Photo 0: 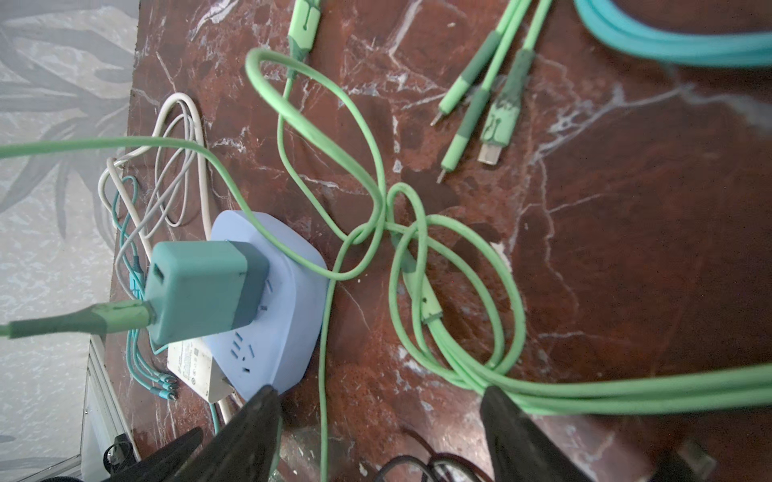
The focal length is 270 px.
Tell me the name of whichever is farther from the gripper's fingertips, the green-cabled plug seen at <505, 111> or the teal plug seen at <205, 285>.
the green-cabled plug
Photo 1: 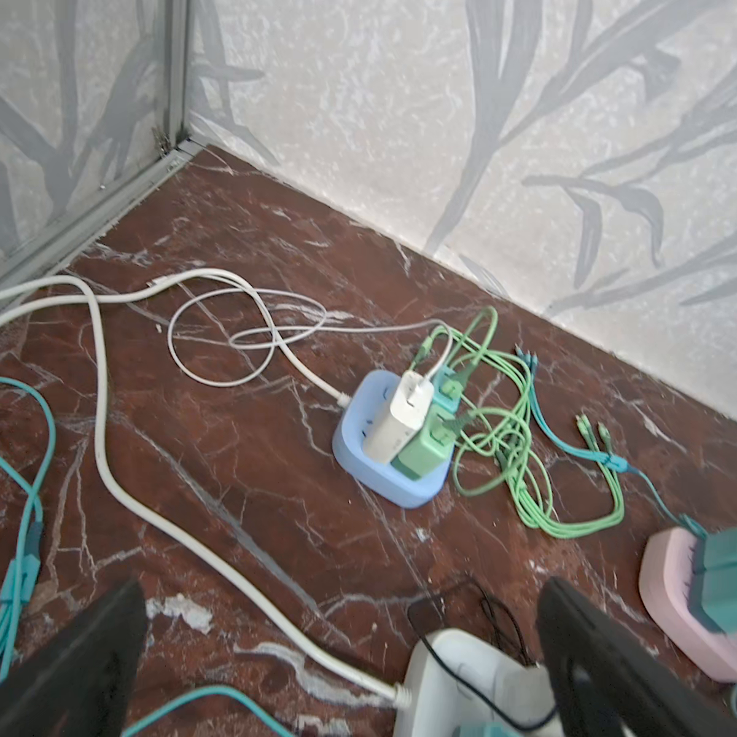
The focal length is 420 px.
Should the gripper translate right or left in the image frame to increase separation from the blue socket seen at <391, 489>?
left
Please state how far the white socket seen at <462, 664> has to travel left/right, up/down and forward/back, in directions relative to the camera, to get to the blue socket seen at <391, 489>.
left by 3.8 cm, up by 8.9 cm and forward by 6.5 cm
